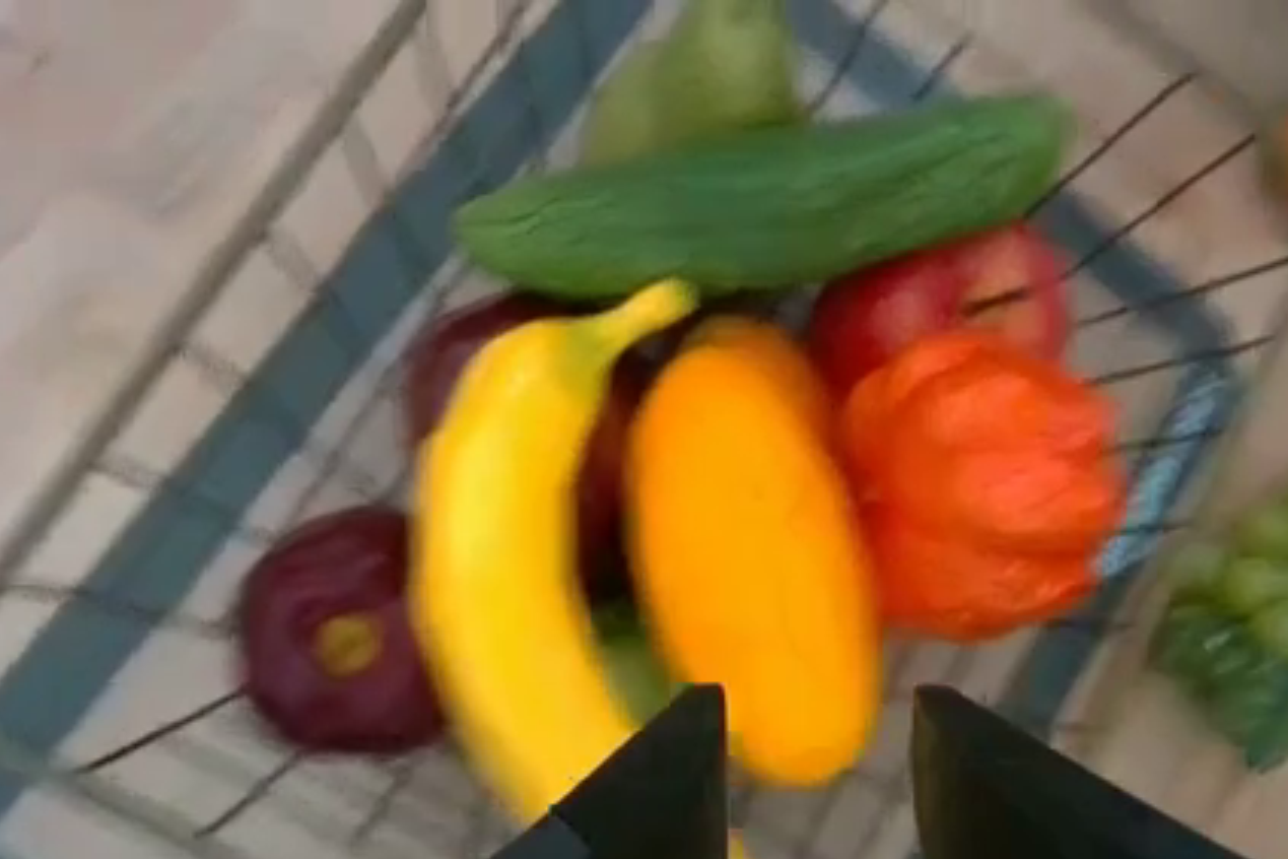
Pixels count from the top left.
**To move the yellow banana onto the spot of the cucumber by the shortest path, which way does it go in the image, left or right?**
right

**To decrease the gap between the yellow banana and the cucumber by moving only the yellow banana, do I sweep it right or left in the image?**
right

